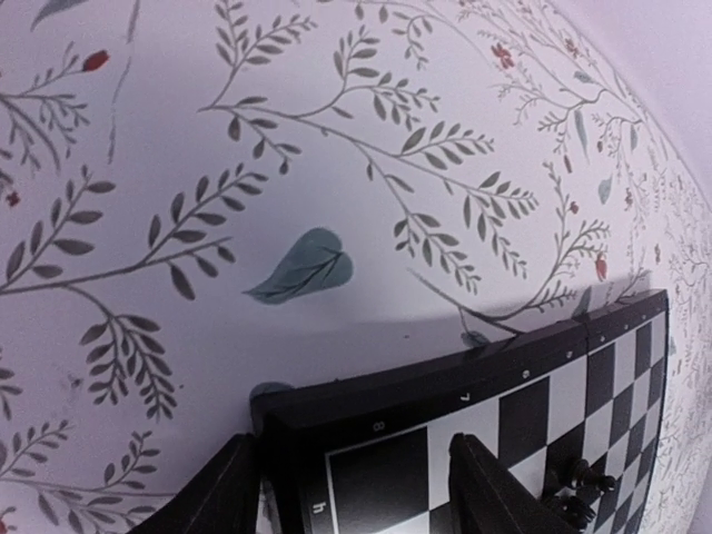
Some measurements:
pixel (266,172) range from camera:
4 in
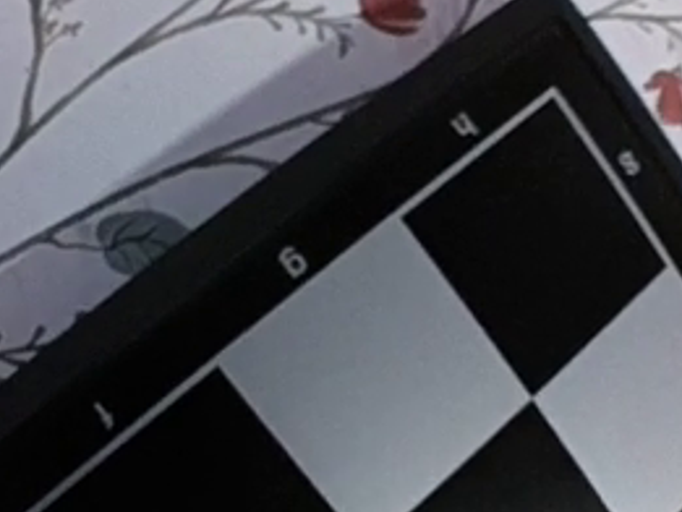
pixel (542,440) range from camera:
5 in
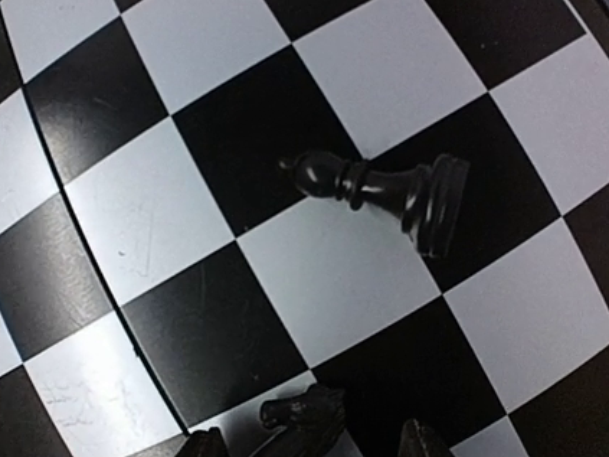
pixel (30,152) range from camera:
4 in
